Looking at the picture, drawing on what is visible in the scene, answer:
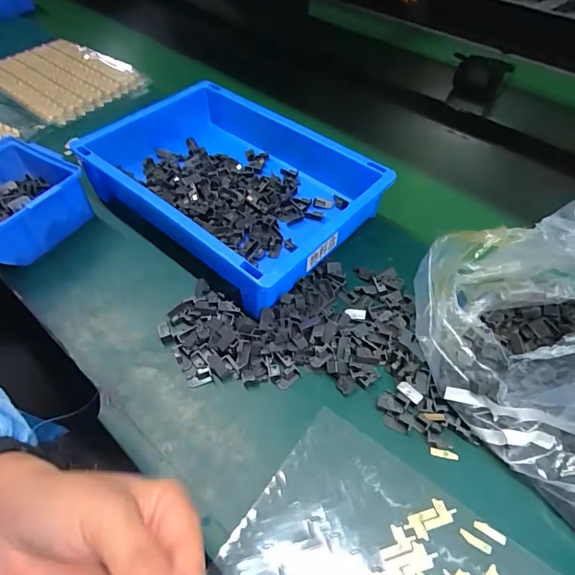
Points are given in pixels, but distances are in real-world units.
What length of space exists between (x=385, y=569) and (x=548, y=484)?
135 mm

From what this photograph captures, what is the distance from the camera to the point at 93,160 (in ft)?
1.484

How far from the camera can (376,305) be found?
1.374 feet

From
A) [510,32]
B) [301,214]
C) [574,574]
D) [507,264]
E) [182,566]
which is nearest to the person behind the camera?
[182,566]

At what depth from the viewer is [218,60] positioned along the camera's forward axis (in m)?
0.912

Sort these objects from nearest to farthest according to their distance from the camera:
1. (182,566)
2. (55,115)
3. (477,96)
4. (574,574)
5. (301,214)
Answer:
(182,566) < (574,574) < (301,214) < (55,115) < (477,96)

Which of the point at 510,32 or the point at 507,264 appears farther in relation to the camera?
the point at 510,32

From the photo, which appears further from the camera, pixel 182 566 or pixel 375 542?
pixel 375 542

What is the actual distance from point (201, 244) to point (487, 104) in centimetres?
62.7

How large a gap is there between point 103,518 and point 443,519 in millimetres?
241

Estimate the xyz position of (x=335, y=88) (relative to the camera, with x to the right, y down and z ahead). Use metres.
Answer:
(0.101, -0.422, 0.861)

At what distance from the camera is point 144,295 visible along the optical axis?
0.433 m

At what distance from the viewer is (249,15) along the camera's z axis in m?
0.976

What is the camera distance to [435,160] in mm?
700

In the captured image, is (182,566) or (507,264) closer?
(182,566)

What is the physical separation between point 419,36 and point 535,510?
3.100 feet

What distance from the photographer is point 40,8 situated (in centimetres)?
88.2

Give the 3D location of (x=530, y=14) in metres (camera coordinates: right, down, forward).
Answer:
(0.475, -0.533, 0.784)

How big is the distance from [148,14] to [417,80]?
2.107 ft

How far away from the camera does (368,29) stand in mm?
921

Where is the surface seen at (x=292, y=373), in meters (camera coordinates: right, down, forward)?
(0.004, 0.076, 0.371)

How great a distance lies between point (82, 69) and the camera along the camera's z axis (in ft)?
2.270

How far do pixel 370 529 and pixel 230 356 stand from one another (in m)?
0.172
